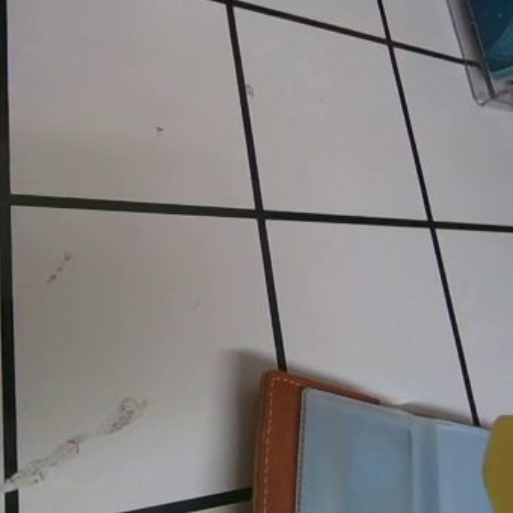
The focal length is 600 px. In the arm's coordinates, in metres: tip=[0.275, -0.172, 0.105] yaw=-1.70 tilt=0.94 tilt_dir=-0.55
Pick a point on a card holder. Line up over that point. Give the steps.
Card holder: pixel (383, 495)
Where the gripper would land: (31, 448)
Error right in the picture: about 0.124 m
Error up in the picture: about -0.015 m
Picture right, in the arm's axes = (cos(yaw), sin(yaw)) = (cos(-1.70), sin(-1.70)) = (-0.129, -0.992)
Picture up, in the arm's axes = (-sin(yaw), cos(yaw)) = (0.992, -0.129)
Move = error right * picture right + error up * picture up = 0.124 * (-0.129, -0.992) + (-0.015) * (0.992, -0.129) = (-0.031, -0.121) m
New position = tip + move = (0.275, -0.172) + (-0.031, -0.121) = (0.244, -0.293) m
Length of the move = sqrt((-0.031)^2 + (-0.121)^2) = 0.125 m
Already lined up (within 0.02 m)? 0.125 >= 0.02, so no
